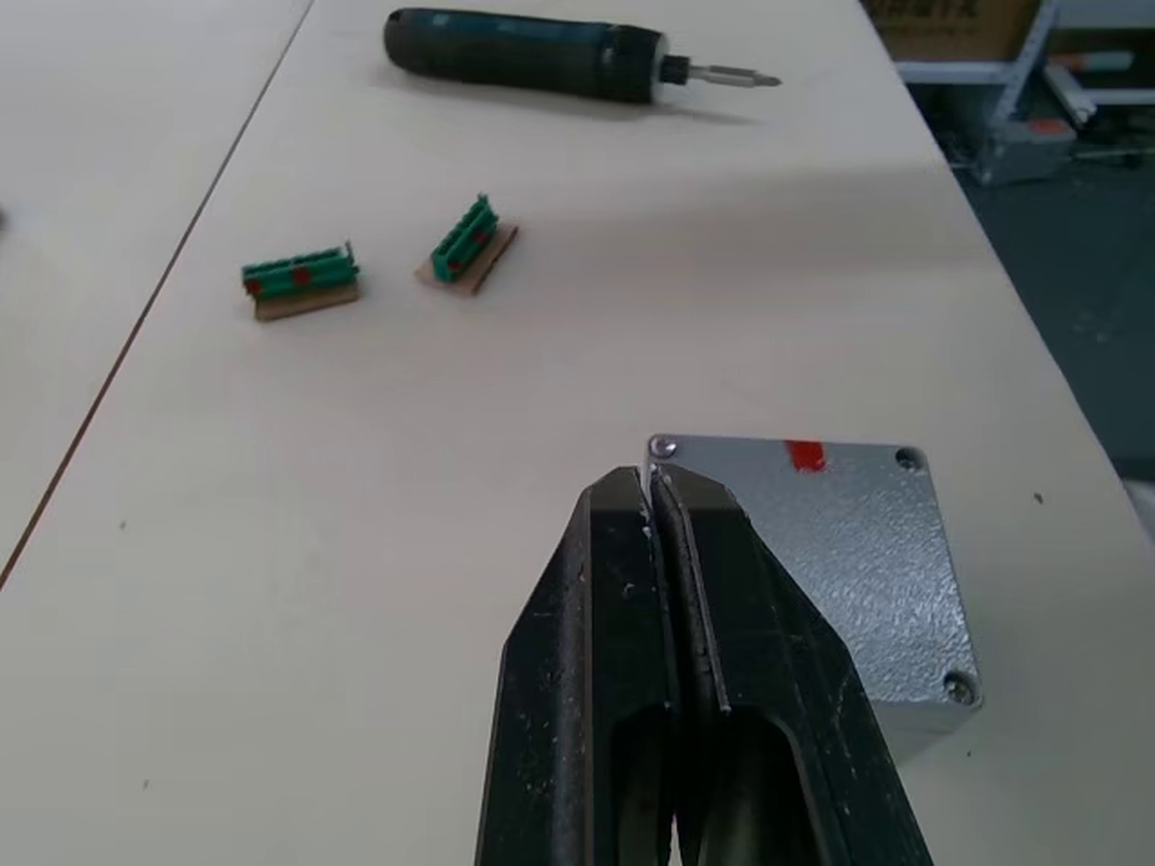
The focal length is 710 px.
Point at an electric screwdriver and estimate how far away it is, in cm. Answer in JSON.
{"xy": [583, 58], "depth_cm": 37.5}
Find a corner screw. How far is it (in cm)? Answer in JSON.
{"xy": [663, 446], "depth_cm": 18.9}
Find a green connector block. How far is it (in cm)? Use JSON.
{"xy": [455, 253], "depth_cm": 30.2}
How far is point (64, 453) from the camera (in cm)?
25.9
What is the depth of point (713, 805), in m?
0.06
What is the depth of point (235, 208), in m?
0.35
